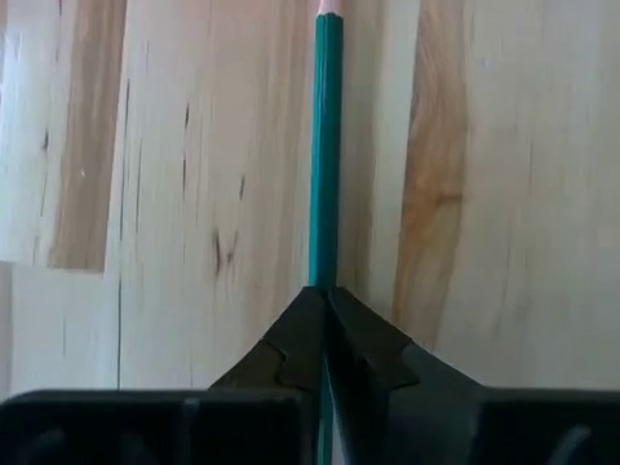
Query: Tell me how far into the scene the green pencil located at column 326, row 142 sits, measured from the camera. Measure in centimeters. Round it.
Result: 11 centimeters
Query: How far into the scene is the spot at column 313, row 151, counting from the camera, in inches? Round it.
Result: 4 inches
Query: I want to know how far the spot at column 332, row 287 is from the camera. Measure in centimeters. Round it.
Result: 11 centimeters
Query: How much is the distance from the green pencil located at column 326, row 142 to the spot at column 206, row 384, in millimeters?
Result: 77 millimeters
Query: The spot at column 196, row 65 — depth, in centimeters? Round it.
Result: 12 centimeters
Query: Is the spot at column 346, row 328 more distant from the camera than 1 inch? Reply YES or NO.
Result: YES
